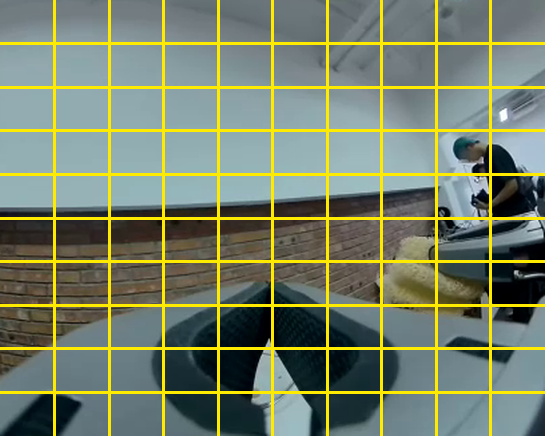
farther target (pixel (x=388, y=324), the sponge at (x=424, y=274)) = the sponge at (x=424, y=274)
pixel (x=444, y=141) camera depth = 2252 millimetres
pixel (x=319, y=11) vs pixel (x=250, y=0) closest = pixel (x=250, y=0)
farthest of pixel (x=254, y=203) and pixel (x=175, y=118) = pixel (x=254, y=203)
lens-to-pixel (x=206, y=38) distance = 1046 millimetres
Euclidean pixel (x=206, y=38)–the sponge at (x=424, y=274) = 1703 millimetres
